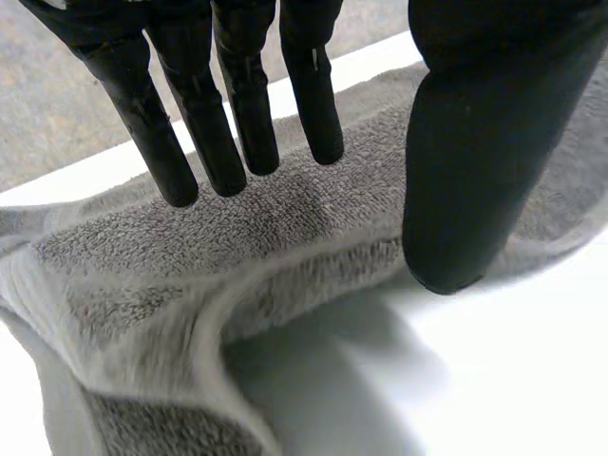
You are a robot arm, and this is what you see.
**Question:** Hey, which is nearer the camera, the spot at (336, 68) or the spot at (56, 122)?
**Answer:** the spot at (56, 122)

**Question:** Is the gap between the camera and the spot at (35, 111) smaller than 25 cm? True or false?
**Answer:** false

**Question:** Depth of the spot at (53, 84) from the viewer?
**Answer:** 56.1 cm

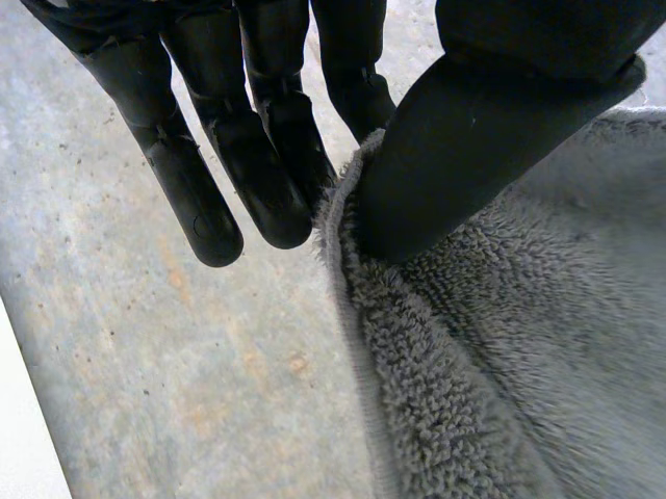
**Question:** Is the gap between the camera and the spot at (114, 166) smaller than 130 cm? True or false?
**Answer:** true

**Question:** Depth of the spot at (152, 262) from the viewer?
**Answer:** 56.7 cm

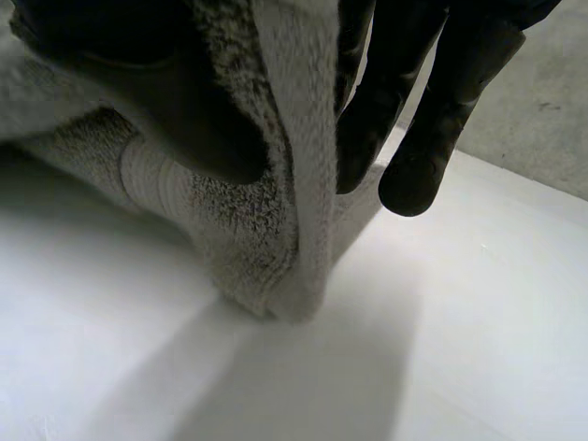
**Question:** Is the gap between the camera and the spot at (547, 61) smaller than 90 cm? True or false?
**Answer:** true

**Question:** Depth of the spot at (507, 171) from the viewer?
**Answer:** 58.1 cm

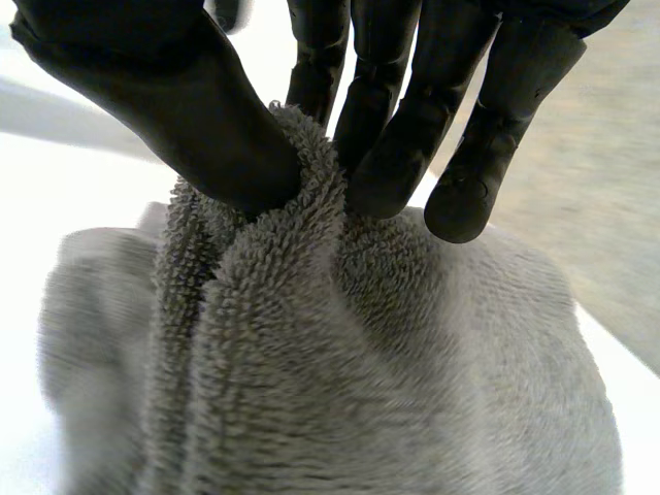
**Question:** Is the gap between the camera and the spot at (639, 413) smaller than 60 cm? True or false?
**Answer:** true

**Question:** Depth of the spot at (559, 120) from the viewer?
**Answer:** 64.8 cm

